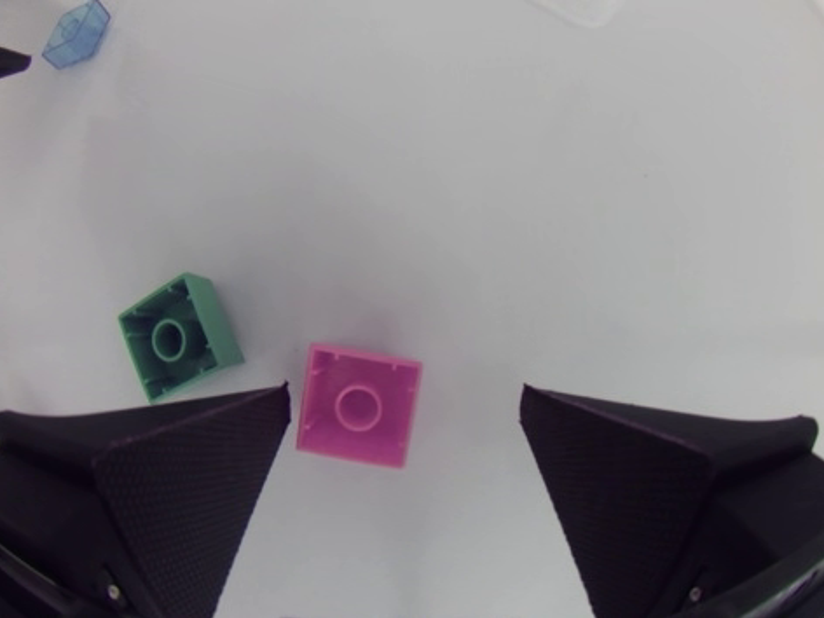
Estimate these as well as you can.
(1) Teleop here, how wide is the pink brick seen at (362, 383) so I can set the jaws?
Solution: about 31 mm
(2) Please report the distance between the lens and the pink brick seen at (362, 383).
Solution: about 109 mm
